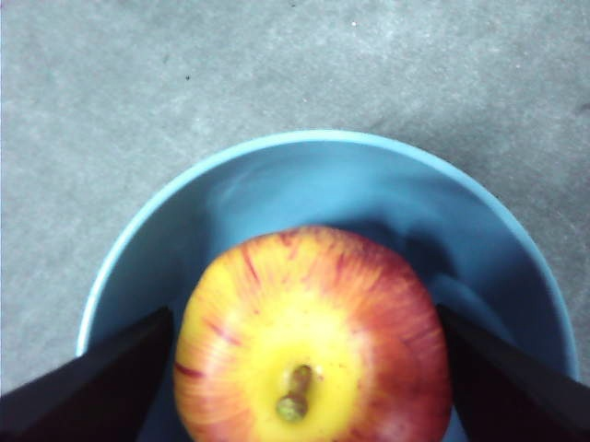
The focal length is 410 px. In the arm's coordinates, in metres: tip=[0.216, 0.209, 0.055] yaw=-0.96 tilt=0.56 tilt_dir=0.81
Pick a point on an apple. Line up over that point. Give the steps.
Apple: at (308, 341)
Where the gripper would land: (305, 319)
Gap right in the picture ≈ 0.003 m
Gap up in the picture ≈ -0.003 m
Picture right, in the arm's axes = (cos(yaw), sin(yaw)) = (cos(-0.96), sin(-0.96)) = (0.574, -0.819)
Picture up, in the arm's axes = (-sin(yaw), cos(yaw)) = (0.819, 0.574)
Move = gap right * picture right + gap up * picture up = 0.003 * (0.574, -0.819) + (-0.003) * (0.819, 0.574) = (-0.001, -0.004) m
Goal = tip + move = (0.216, 0.209) + (-0.001, -0.004) = (0.215, 0.205) m
Distance to move = sqrt((-0.001)^2 + (-0.004)^2) = 0.004 m
Lined up before moving (within 0.02 m)? 0.004 < 0.02, so yes
